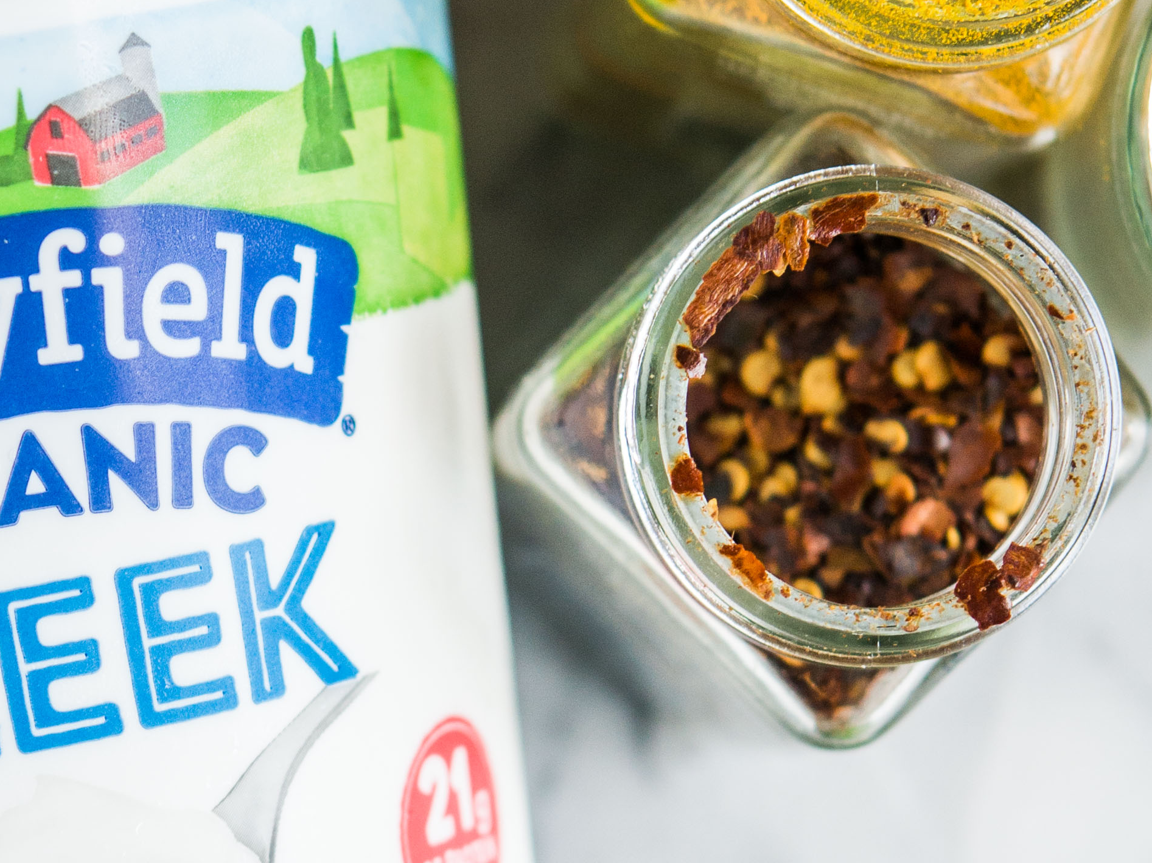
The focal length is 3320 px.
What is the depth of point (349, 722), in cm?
29.3
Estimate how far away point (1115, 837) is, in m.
0.38
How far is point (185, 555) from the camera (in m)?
0.28
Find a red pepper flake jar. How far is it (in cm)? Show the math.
Location: (658, 428)
Edges: (577, 611), (1053, 246)
Size in pixels = sqrt((1053 - 577)^2 + (611 - 246)^2) = 600 px
Real size ≈ 5.4 cm
Distance = focal length * real size / size in pixels = 3320 * 5.4 / 600 = 29.9 cm
